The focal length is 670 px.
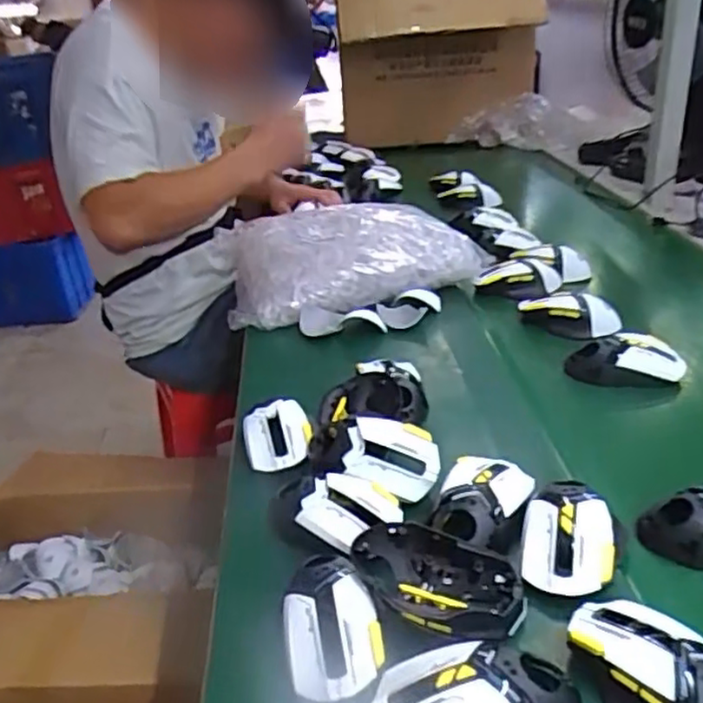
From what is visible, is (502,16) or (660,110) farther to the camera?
(502,16)

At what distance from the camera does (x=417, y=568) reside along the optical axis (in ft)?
1.600

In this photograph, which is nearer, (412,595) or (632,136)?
(412,595)

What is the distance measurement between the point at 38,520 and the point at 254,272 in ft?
1.936

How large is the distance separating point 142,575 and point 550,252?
2.586 feet

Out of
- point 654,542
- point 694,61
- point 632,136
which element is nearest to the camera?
point 654,542

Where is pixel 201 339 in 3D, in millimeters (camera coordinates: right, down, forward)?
(-271, -21, 1218)

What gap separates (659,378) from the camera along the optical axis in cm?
70.0

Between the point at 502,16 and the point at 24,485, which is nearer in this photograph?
the point at 24,485

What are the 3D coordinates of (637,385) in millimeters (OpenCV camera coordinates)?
(302, 36, 711)

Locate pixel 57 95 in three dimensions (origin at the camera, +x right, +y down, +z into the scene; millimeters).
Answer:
(-512, -445, 1173)

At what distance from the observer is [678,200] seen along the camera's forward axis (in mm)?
1184

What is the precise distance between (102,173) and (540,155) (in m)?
1.040

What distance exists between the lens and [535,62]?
1867 millimetres

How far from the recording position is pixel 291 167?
1.571 meters

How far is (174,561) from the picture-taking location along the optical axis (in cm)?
107.1

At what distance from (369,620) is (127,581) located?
722 mm

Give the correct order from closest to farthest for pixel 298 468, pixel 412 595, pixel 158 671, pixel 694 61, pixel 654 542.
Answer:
pixel 412 595 → pixel 654 542 → pixel 298 468 → pixel 158 671 → pixel 694 61

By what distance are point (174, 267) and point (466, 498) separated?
0.896 m

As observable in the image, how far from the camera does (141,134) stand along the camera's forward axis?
108.5 centimetres

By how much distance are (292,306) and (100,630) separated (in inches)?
19.64

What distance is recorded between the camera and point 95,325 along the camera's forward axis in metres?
2.652

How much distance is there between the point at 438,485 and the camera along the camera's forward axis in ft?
1.861
